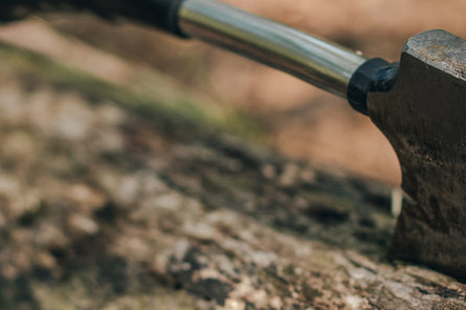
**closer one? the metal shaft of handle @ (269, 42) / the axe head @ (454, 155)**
The axe head.

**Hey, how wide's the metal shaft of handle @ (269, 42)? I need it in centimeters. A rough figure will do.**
2 centimeters.

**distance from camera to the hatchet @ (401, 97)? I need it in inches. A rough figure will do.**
12 inches.

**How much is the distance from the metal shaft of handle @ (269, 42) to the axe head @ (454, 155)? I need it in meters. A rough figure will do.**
0.10 meters.

